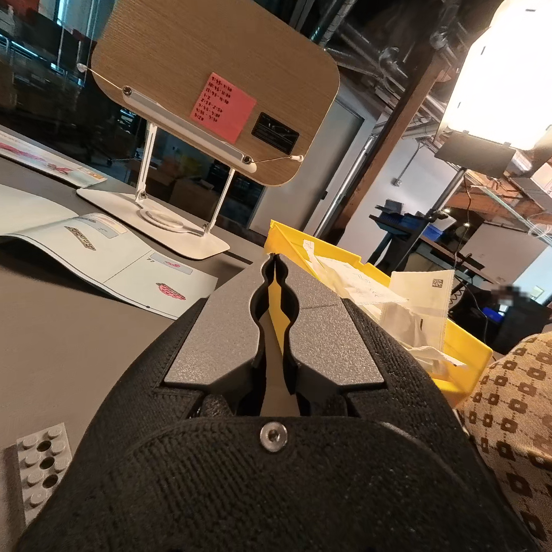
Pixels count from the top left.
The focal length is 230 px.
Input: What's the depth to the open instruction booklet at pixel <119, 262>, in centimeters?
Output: Roughly 24.8 centimeters.
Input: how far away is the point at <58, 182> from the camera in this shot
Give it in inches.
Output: Roughly 14.2 inches.
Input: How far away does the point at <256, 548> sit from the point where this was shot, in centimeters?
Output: Roughly 3.7 centimeters.
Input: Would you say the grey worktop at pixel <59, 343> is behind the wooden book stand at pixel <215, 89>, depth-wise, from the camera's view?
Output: Nope.
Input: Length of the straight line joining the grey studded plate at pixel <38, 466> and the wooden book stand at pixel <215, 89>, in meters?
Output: Roughly 0.455 meters.
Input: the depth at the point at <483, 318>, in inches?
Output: Roughly 107.2 inches.
